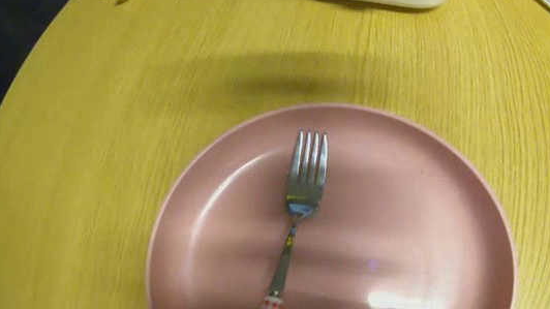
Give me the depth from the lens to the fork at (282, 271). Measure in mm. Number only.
187

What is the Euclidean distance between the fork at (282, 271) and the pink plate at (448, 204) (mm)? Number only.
113

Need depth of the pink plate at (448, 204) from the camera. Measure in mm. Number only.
188

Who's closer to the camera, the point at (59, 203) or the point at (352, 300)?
point at (352, 300)

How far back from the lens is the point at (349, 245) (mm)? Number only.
195

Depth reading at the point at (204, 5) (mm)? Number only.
339

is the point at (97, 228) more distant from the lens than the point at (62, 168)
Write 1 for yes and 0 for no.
0

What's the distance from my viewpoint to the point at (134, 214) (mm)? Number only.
246

